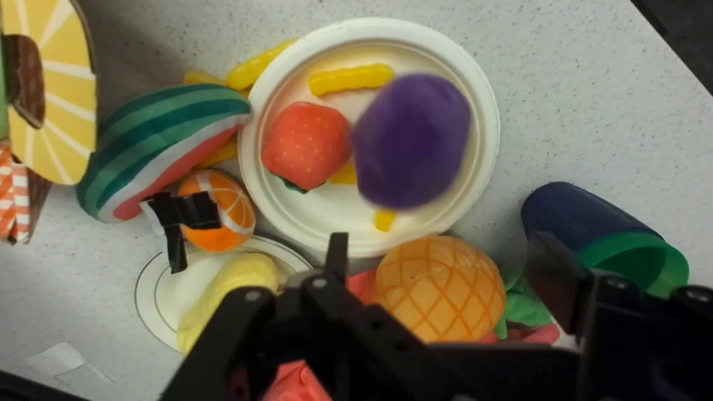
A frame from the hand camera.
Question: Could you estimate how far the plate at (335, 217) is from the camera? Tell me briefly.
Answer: I'd say 12.4 inches.

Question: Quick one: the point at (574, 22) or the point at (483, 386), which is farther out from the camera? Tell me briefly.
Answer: The point at (574, 22), by depth.

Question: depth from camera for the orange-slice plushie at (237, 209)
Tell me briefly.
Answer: That's 10.4 inches.

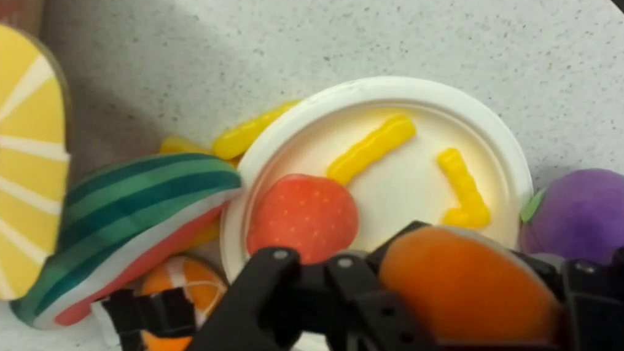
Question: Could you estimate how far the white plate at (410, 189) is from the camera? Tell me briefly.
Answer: I'd say 10.0 inches.

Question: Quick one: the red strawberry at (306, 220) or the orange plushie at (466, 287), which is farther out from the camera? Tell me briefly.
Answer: The red strawberry, by depth.

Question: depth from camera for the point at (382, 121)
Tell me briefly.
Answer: That's 9.2 inches.

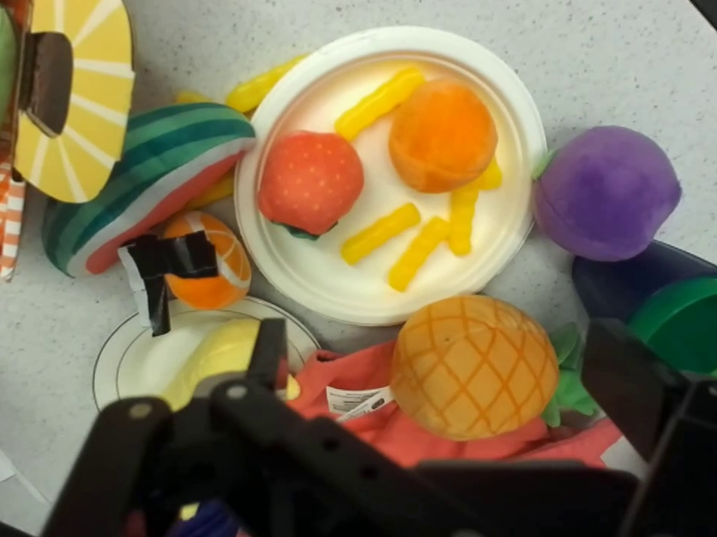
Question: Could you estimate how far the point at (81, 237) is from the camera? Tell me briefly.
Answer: I'd say 10.2 inches.

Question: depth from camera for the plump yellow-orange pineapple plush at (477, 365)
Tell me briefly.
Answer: That's 11.9 inches.

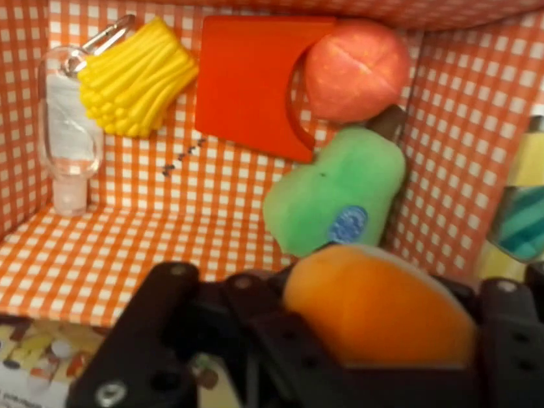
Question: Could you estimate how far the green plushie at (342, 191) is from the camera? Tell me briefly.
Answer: I'd say 9.6 inches.

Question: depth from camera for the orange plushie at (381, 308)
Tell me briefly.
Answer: That's 4.5 inches.

